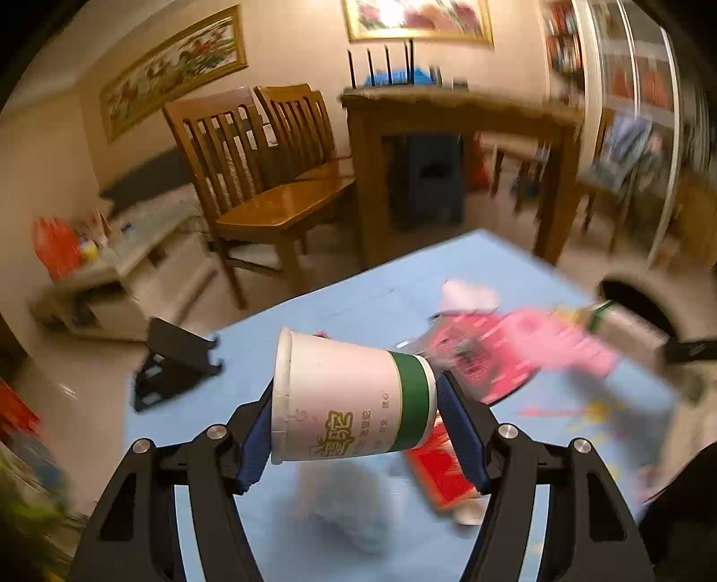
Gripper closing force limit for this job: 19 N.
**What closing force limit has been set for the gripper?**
The gripper's closing force limit is 19 N.

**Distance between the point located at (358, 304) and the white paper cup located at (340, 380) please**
0.25 m

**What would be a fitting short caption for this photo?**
Gripper holding a paper cup

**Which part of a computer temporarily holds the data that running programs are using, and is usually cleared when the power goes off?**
That part is the RAM, or random-access memory.

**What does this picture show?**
A black gripper holds a paper cup on its side above a cluttered light blue surface, with wooden chairs and a table in the room behind.

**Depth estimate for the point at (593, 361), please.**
0.23 m

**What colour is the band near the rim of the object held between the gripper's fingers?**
Dark green

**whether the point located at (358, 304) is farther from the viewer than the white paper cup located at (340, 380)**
Yes

